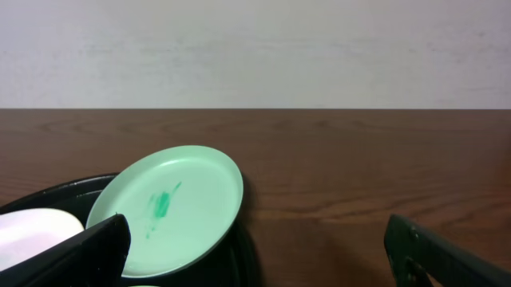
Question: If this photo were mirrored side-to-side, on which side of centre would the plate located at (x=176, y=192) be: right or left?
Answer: right

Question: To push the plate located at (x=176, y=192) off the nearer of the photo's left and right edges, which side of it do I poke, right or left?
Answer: right

